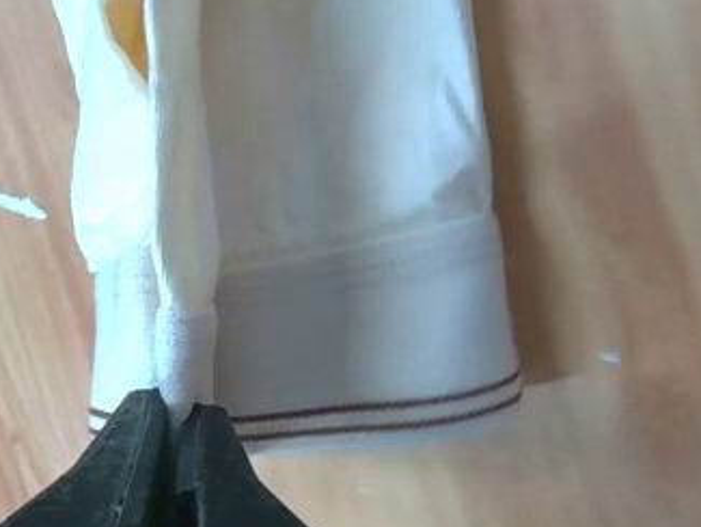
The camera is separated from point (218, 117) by 162 mm.
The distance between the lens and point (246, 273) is 161 mm.
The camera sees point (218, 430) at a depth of 120 mm.
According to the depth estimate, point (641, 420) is 160 mm from the camera.
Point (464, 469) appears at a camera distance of 182 mm.
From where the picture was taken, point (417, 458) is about 188 mm away.
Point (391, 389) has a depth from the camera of 167 mm.
